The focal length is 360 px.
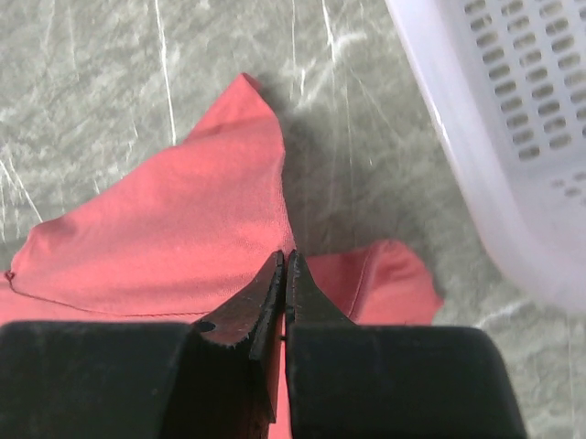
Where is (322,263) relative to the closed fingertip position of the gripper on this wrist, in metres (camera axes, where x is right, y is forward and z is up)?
(0.020, 0.086, -0.012)

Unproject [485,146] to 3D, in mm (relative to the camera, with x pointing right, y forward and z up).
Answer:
(58, 112, 22)

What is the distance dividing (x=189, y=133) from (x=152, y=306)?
0.124 metres

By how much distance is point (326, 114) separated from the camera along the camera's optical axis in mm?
228

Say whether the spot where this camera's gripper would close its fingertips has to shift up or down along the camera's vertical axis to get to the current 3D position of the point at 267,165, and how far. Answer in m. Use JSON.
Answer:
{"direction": "up", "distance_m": 0.050}

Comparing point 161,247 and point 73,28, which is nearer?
point 161,247

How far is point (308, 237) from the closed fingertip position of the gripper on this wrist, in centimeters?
9.3

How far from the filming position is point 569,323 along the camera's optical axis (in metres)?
0.209

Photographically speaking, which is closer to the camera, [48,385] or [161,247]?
[48,385]

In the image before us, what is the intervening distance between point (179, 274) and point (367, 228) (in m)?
0.128

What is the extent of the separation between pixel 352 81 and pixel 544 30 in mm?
104

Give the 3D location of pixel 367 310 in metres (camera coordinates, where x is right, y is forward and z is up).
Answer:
(0.041, 0.218, -0.056)

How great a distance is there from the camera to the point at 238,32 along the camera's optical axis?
0.772ft

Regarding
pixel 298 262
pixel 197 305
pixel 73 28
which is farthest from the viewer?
pixel 73 28

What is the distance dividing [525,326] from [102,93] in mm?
329

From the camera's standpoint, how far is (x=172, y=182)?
0.247 meters

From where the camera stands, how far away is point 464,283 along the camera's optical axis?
22.0cm

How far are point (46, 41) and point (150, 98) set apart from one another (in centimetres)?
10.1

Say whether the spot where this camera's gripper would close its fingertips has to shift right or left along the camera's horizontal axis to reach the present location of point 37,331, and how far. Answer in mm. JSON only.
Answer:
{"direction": "left", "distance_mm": 20}

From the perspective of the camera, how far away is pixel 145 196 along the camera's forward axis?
0.254 meters

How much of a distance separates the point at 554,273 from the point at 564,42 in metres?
0.144

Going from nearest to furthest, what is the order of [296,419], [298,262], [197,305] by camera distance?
1. [296,419]
2. [298,262]
3. [197,305]

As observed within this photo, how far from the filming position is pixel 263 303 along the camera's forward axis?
0.303 ft

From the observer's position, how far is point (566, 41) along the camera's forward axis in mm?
187

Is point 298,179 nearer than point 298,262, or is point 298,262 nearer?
point 298,262

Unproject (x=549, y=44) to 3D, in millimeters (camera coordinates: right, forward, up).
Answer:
(133, 190, 93)

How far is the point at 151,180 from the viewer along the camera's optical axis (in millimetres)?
253
